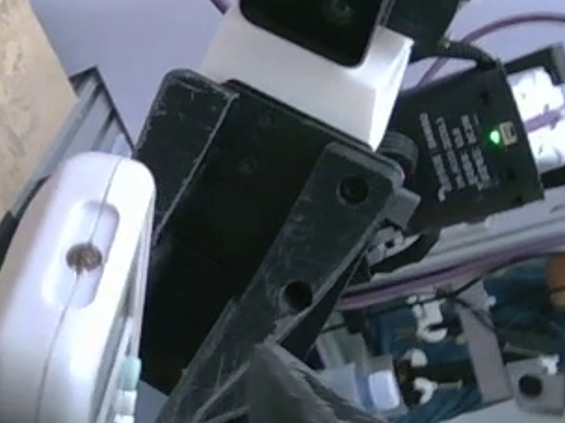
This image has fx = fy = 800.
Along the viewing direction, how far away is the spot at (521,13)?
76.0 cm.
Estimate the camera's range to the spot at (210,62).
24.7 cm.
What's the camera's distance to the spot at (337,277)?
22.8 cm.
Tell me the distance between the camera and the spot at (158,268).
24.6 cm.
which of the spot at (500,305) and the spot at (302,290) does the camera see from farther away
The spot at (500,305).
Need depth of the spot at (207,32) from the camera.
75.0 cm.
